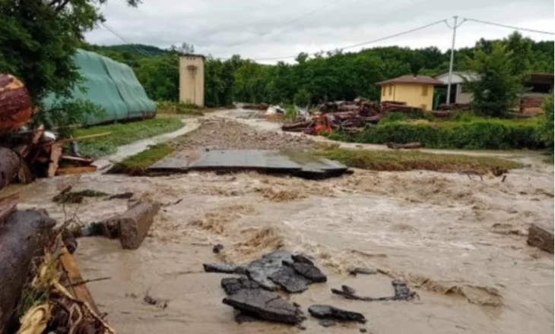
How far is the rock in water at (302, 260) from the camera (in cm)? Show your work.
Edge pixels: (291, 258), (312, 261)
Actual size ≈ 22.3 cm
Size in the image = sqrt((312 - 291)^2 + (261 - 258)^2) = 21 px
Focal length ≈ 500 px
Depth = focal length * actual size / size in the image = 500 * 22.3 / 21 = 531.0 cm
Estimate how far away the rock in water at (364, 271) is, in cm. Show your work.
Edge pixels: (348, 272), (376, 271)
Actual size ≈ 29.2 cm
Size in the image = sqrt((376 - 348)^2 + (272 - 271)^2) = 28 px
Depth = focal length * actual size / size in the image = 500 * 29.2 / 28 = 521.4 cm
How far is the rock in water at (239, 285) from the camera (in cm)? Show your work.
Edge pixels: (225, 292), (259, 284)
Actual size ≈ 32.4 cm
Size in the image = sqrt((259 - 225)^2 + (292 - 284)^2) = 35 px
Depth = focal length * actual size / size in the image = 500 * 32.4 / 35 = 462.9 cm
